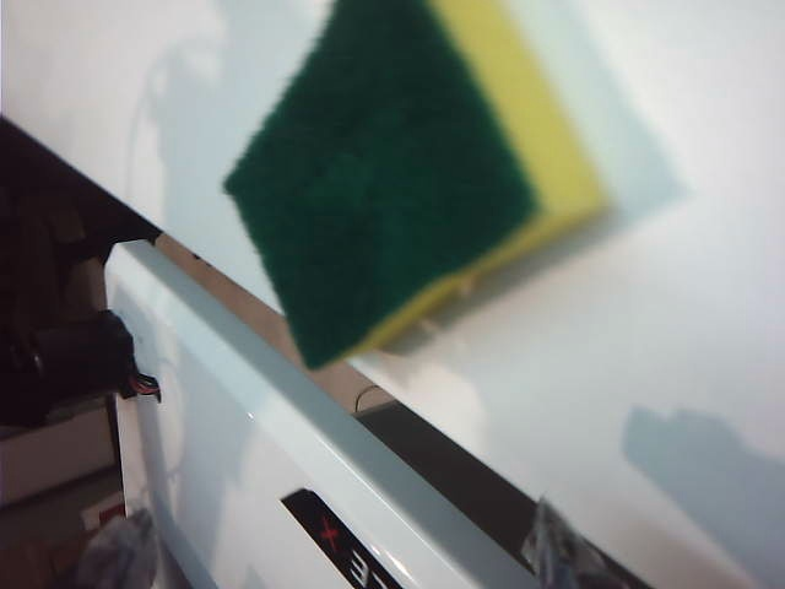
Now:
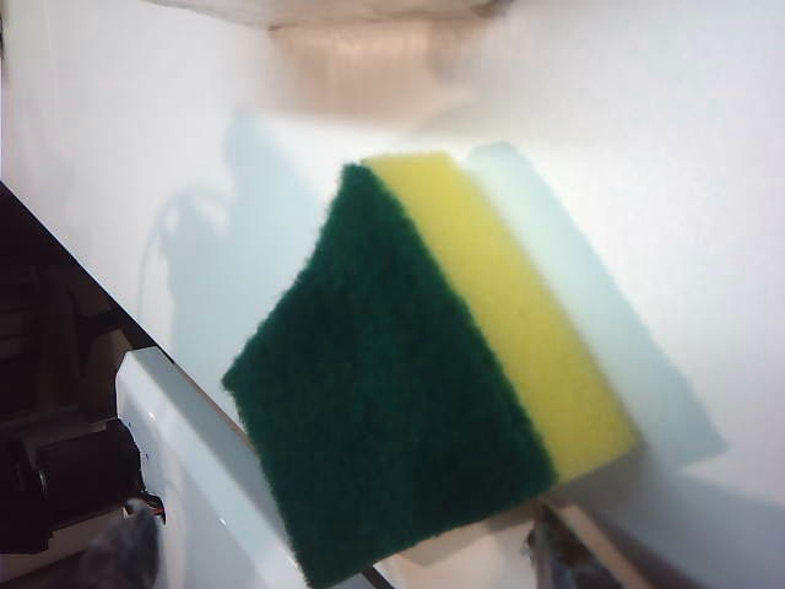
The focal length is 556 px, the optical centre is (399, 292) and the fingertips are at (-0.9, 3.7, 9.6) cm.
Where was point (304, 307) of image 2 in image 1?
[308, 94]
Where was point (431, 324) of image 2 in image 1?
[437, 80]
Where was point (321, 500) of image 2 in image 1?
[324, 288]
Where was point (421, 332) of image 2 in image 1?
[427, 91]
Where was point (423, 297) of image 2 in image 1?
[431, 52]
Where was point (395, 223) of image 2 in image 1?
out of view
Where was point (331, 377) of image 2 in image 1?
[333, 169]
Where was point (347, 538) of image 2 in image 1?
[344, 313]
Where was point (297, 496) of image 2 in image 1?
[296, 285]
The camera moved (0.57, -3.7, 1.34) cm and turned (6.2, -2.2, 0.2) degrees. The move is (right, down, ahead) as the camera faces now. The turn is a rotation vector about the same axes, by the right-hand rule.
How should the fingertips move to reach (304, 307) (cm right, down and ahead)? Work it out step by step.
In image 1: (308, 94)
Lens distortion: small
Corrected for the turn = (308, 94) rotated by (-6.2, 2.2, -0.2) degrees = (332, 161)
Shift in y = 161 − 307 = -146 px
Pixels from centre = 161 − 292 = -131 px
Depth = (focal length × move down − pixels from centre × move ahead) / shift = (556 × (-3.7) − (-131) × 1.34) / (-146) = (-2057.2 − (-175.54)) / (-146) = -1881.66 / (-146) = 12.9 cm
Right of the camera = (x − centre x) × depth / focal length = (304 − 399) × 12.9 / 556 = -2.2 cm
Down from the camera = (y − centre y) × depth / focal length = (307 − 292) × 12.9 / 556 = 0.3 cm
Offset = (right, down, depth) − fingertips = (-2.2, 0.3, 12.9) − (-0.9, 3.7, 9.6) = (-1.3, -3.4, 3.3) cm
Would the fingertips close on that exact spot? no
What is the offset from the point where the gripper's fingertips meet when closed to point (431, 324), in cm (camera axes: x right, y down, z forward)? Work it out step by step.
In image 1: (437, 80)
Lens distortion: small
Corrected for the turn = (437, 80) rotated by (-6.2, 2.2, -0.2) degrees = (456, 146)
Shift in y = 146 − 324 = -178 px
Pixels from centre = 146 − 292 = -146 px
Depth = (focal length × move down − pixels from centre × move ahead) / shift = (556 × (-3.7) − (-146) × 1.34) / (-178) = (-2057.2 − (-195.64)) / (-178) = -1861.56 / (-178) = 10.5 cm
Right of the camera = (x − centre x) × depth / focal length = (431 − 399) × 10.5 / 556 = 0.6 cm
Down from the camera = (y − centre y) × depth / focal length = (324 − 292) × 10.5 / 556 = 0.6 cm
Offset = (right, down, depth) − fingertips = (0.6, 0.6, 10.5) − (-0.9, 3.7, 9.6) = (1.5, -3.1, 0.9) cm
Would the fingertips close on that exact spot? no
